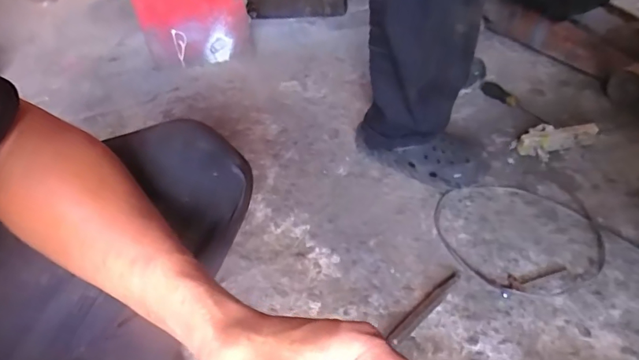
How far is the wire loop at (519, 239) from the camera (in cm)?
71.4
